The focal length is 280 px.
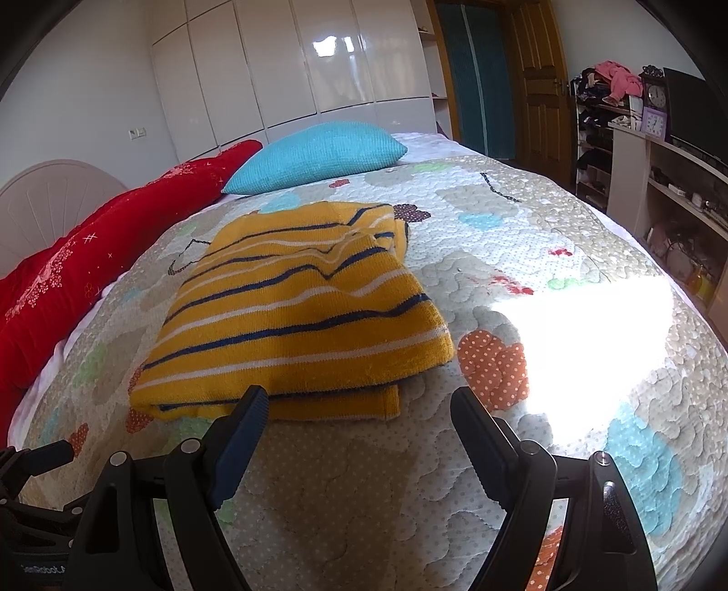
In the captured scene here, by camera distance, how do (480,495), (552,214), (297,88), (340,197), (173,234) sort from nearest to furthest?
(480,495) → (552,214) → (340,197) → (173,234) → (297,88)

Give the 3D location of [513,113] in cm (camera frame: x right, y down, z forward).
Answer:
(169.0, -220.4, 214.0)

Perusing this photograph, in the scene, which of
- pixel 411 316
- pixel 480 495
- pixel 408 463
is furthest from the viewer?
pixel 411 316

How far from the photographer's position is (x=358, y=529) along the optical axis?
10.2cm

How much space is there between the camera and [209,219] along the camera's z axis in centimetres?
55.0

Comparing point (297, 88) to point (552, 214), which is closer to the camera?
point (552, 214)

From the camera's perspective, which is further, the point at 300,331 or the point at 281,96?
the point at 281,96

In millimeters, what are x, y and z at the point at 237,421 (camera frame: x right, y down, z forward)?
(-41, 36, 83)

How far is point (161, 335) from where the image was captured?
183 mm

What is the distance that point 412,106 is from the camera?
5.282 ft

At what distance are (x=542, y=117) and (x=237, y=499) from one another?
119.42 inches

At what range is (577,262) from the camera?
0.20m

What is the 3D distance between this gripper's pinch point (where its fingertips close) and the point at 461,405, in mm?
49

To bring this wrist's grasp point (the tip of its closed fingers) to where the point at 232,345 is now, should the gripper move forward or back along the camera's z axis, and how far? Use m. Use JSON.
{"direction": "forward", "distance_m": 0.026}

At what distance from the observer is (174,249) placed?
1.593ft

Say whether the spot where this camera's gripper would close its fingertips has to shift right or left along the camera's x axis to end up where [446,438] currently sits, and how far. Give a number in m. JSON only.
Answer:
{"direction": "right", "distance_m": 0.044}

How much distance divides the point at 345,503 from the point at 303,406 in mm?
57

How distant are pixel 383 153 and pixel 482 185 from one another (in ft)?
0.82

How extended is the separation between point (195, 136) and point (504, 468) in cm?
258.5

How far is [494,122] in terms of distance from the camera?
7.437 feet

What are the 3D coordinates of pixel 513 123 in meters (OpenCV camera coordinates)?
(1.716, -2.116, 2.231)

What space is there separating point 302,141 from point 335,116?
1.53 m

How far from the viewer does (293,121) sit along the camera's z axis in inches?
65.85

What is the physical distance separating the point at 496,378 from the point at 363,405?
80 mm

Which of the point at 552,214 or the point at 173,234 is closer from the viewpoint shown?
the point at 552,214

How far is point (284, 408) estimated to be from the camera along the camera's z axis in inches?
5.74

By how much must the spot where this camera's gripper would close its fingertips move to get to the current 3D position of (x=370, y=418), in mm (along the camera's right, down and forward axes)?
(5, 20, 13)
